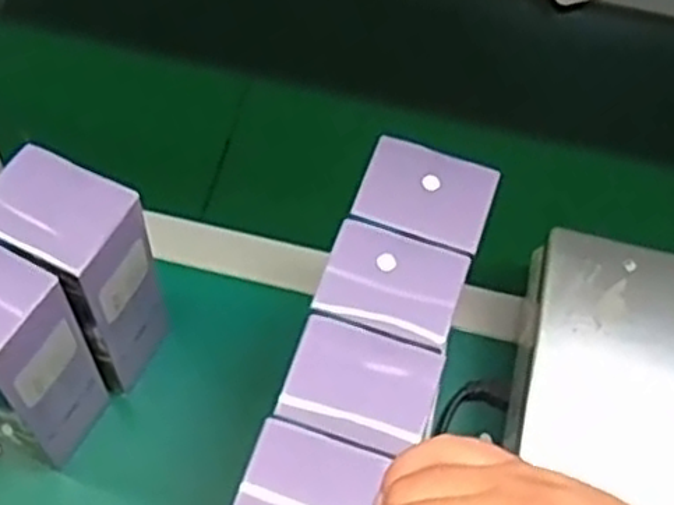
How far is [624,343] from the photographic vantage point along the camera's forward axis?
62.1 centimetres

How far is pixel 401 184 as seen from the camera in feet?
1.843

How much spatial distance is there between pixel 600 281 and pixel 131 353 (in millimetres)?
336

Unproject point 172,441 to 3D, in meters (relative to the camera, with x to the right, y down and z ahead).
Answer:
(-0.120, 0.138, 0.663)

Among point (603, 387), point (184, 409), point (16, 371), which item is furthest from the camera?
point (184, 409)

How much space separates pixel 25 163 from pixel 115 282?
0.090m

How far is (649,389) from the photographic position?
61.0cm

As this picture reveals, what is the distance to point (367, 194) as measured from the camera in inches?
21.90

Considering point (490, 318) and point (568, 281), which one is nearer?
point (568, 281)

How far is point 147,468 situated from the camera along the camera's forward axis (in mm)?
653

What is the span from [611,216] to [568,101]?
0.313 metres

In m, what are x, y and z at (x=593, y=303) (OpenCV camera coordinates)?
(0.178, 0.035, 0.631)

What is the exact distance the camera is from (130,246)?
1.853ft

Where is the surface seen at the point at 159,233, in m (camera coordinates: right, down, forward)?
(-0.148, -0.016, 0.758)

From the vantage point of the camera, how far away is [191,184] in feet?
2.660

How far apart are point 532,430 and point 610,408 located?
5.7 cm

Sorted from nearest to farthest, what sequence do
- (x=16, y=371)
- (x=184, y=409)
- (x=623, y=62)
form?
1. (x=16, y=371)
2. (x=184, y=409)
3. (x=623, y=62)

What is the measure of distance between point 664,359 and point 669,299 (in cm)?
4.3

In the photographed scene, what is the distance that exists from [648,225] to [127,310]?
0.451 meters

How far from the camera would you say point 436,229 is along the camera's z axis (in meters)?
0.551

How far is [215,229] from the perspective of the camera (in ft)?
2.462

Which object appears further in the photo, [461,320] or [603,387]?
[461,320]
